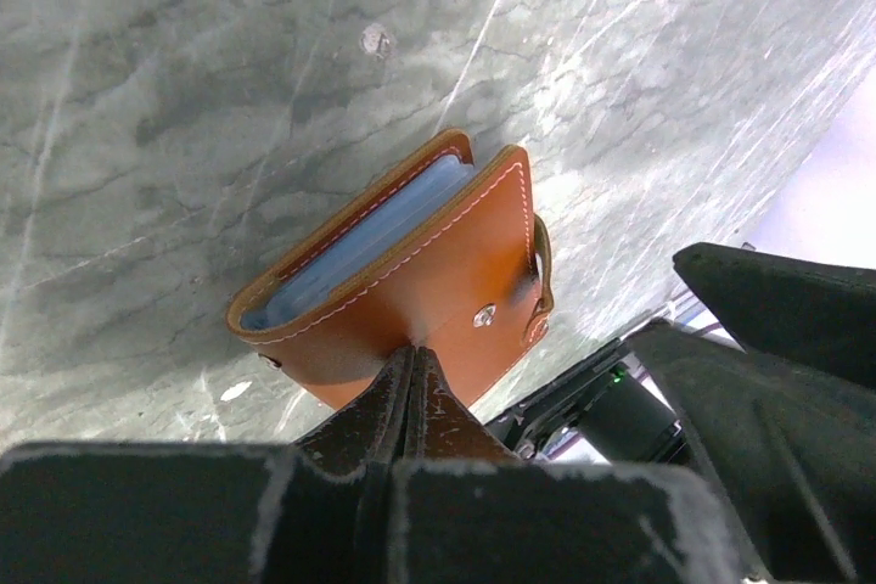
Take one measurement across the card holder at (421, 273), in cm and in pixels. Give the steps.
Actual size ≈ 7.5 cm
Edge pixels: (306, 387), (532, 205)
Size in pixels = √((532 - 306)² + (387 - 205)²) = 290 px
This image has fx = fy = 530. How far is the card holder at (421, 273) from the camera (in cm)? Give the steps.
Distance from the camera = focal length · actual size / size in pixels = 530 · 7.5 / 290 = 13.7 cm
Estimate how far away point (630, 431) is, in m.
0.38
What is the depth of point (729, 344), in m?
0.14
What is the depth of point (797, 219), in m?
0.53
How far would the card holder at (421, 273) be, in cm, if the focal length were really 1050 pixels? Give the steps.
Distance from the camera = focal length · actual size / size in pixels = 1050 · 7.5 / 290 = 27.2 cm
